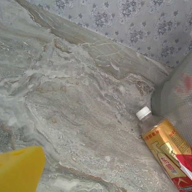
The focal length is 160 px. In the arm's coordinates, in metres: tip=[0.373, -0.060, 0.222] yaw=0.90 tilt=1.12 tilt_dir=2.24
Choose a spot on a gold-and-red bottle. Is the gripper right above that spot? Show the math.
Gold-and-red bottle: pixel (170, 152)
Spot straight below the gripper: (67, 186)
Gap right in the picture ≈ 0.166 m
Gap up in the picture ≈ 0.059 m
Picture right, in the arm's axes = (cos(yaw), sin(yaw)) = (cos(0.90), sin(0.90)) = (0.622, 0.783)
Picture up, in the arm's axes = (-sin(yaw), cos(yaw)) = (-0.783, 0.622)
Move = gap right × picture right + gap up × picture up = 0.166 × (0.622, 0.783) + 0.059 × (-0.783, 0.622) = (0.057, 0.167) m
Target = tip + move = (0.373, -0.060) + (0.057, 0.167) = (0.430, 0.107) m
Distance to move = √(0.057² + 0.167²) = 0.176 m
Lined up (within 0.02 m)? 0.176 ≥ 0.02, so no
